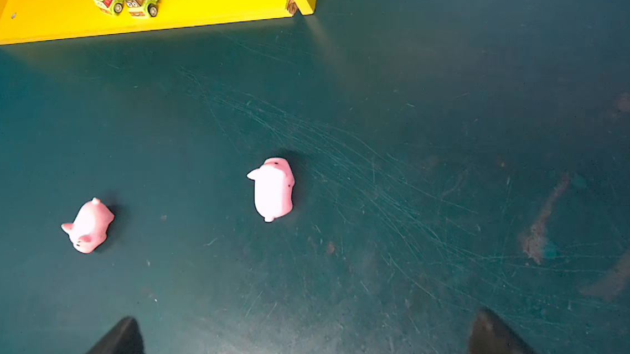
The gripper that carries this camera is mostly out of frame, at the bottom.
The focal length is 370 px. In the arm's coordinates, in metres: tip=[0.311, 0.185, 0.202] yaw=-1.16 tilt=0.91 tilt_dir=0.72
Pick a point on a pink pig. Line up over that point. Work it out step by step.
Pink pig: pixel (88, 233)
Going straight down, the gripper lands at: (393, 300)
Gap right in the picture: about -0.277 m
Gap up in the picture: about 0.054 m
Picture right, in the arm's axes = (cos(yaw), sin(yaw)) = (cos(-1.16), sin(-1.16)) = (0.399, -0.917)
Picture up, in the arm's axes = (-sin(yaw), cos(yaw)) = (0.917, 0.399)
Move = gap right * picture right + gap up * picture up = -0.277 * (0.399, -0.917) + 0.054 * (0.917, 0.399) = (-0.061, 0.276) m
New position = tip + move = (0.311, 0.185) + (-0.061, 0.276) = (0.250, 0.461) m
Distance to move = sqrt((-0.061)^2 + 0.276^2) = 0.283 m
Lined up to begin with (within 0.02 m)? 0.283 >= 0.02, so no
